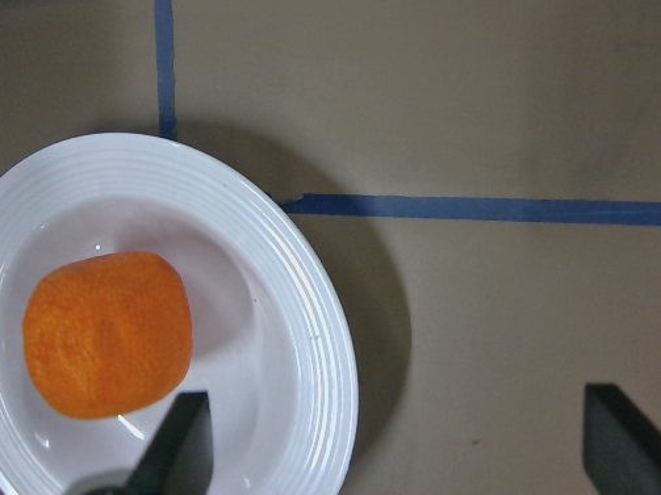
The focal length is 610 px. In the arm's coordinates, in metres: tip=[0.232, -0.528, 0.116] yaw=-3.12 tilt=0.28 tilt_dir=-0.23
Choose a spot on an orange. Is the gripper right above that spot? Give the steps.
Orange: pixel (107, 318)
Spot straight below the gripper: (448, 295)
Offset right in the picture ~ -0.133 m
Offset up in the picture ~ 0.000 m
Picture right, in the arm's axes = (cos(yaw), sin(yaw)) = (cos(-3.12), sin(-3.12)) = (-1.000, -0.022)
Picture up, in the arm's axes = (-sin(yaw), cos(yaw)) = (0.022, -1.000)
Move = offset right * picture right + offset up * picture up = -0.133 * (-1.000, -0.022) + 0.000 * (0.022, -1.000) = (0.133, 0.003) m
Goal = tip + move = (0.232, -0.528) + (0.133, 0.003) = (0.365, -0.525) m
Length of the move = sqrt(0.133**2 + 0.003**2) = 0.133 m
Lined up (within 0.02 m)? 0.133 >= 0.02, so no
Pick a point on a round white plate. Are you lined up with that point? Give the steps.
Round white plate: pixel (273, 356)
Spot straight below the gripper: (448, 295)
Offset right in the picture ~ -0.081 m
Offset up in the picture ~ -0.029 m
Picture right, in the arm's axes = (cos(yaw), sin(yaw)) = (cos(-3.12), sin(-3.12)) = (-1.000, -0.022)
Picture up, in the arm's axes = (-sin(yaw), cos(yaw)) = (0.022, -1.000)
Move = offset right * picture right + offset up * picture up = -0.081 * (-1.000, -0.022) + (-0.029) * (0.022, -1.000) = (0.080, 0.031) m
Goal = tip + move = (0.232, -0.528) + (0.080, 0.031) = (0.312, -0.497) m
Length of the move = sqrt(0.080**2 + 0.031**2) = 0.086 m
Lined up (within 0.02 m)? 0.086 >= 0.02, so no
